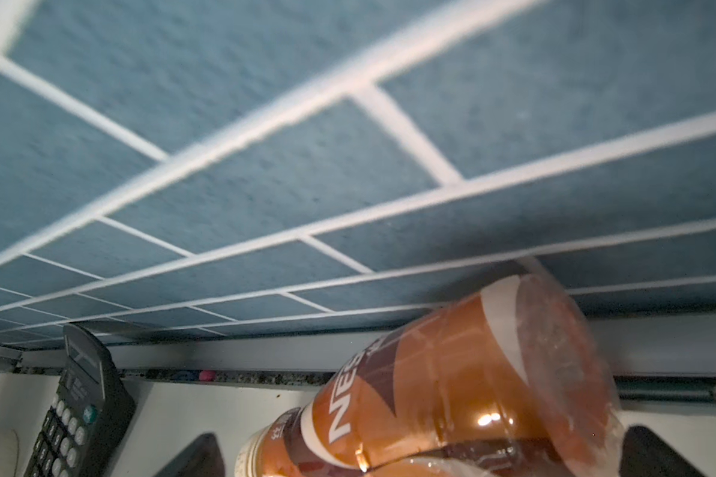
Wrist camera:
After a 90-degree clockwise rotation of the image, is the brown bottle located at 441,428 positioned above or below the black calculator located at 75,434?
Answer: below
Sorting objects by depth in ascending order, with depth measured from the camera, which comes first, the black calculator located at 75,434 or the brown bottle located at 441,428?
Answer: the brown bottle
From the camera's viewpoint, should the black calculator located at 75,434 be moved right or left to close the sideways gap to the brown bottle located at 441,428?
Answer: right
